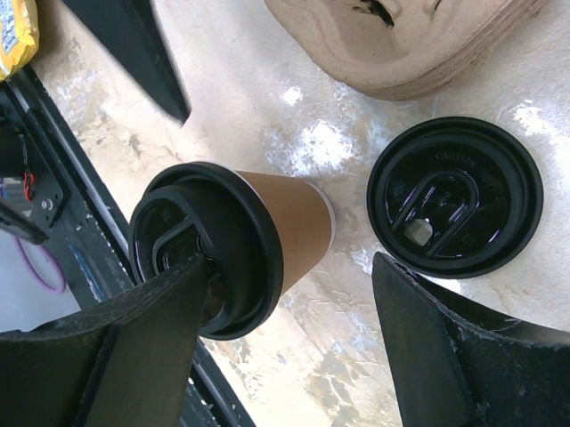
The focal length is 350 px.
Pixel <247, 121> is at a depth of 261 mm.
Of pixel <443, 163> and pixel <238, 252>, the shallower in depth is pixel <238, 252>.
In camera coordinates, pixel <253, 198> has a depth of 153 mm.
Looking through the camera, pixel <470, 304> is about 90 mm away.
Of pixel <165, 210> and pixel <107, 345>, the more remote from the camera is pixel <165, 210>.
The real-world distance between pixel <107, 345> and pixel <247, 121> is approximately 216 mm.
